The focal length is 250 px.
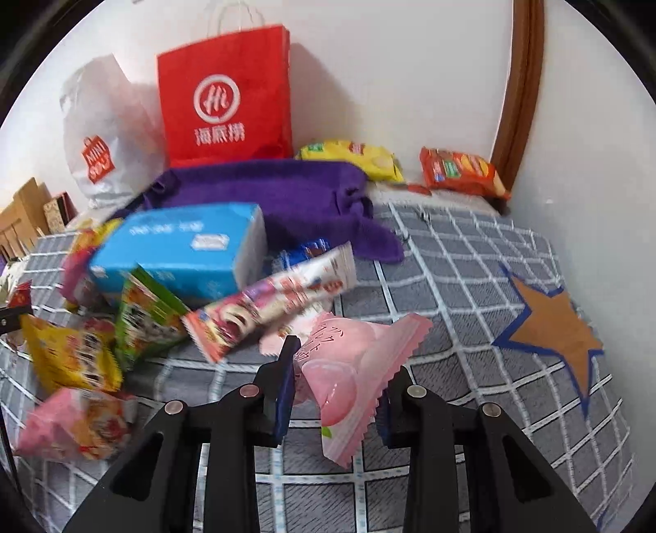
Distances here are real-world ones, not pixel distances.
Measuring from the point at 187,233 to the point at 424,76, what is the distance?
499 mm

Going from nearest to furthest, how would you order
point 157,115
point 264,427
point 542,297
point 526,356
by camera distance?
point 264,427 < point 526,356 < point 542,297 < point 157,115

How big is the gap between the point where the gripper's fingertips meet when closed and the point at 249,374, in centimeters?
6.7

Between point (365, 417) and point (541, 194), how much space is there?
0.545 metres

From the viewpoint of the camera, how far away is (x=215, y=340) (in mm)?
152

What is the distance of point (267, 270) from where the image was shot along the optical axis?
226mm

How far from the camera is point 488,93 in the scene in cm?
35.4

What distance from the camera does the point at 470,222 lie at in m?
0.314

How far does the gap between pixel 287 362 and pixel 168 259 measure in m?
0.121

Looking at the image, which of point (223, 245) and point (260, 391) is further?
point (223, 245)

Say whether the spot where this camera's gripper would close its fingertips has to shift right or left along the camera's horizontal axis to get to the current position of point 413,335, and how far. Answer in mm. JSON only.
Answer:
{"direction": "right", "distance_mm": 26}

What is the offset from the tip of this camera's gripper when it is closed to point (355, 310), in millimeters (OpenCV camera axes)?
(16, -12, 69)

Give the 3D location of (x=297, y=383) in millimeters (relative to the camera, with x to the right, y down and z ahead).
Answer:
(-14, 42, 95)

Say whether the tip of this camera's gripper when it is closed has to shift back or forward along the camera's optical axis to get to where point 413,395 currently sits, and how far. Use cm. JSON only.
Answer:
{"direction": "back", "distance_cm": 5.7}

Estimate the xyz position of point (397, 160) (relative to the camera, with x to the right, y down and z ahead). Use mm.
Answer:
(136, -254, 485)

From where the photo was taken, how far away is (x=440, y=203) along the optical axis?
37.1cm

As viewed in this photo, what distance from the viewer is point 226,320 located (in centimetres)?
15.0

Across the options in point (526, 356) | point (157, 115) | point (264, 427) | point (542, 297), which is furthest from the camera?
point (157, 115)

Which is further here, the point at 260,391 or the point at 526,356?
the point at 526,356

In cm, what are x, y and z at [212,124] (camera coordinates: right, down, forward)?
(-20.1, -25.7, 32.8)

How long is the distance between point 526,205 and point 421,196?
0.272 metres

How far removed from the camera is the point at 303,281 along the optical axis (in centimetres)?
15.9

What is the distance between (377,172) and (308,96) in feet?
0.687

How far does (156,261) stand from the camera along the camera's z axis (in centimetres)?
14.7

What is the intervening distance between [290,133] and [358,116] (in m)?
0.140

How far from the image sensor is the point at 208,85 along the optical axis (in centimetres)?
27.8

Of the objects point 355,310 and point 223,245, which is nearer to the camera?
point 223,245
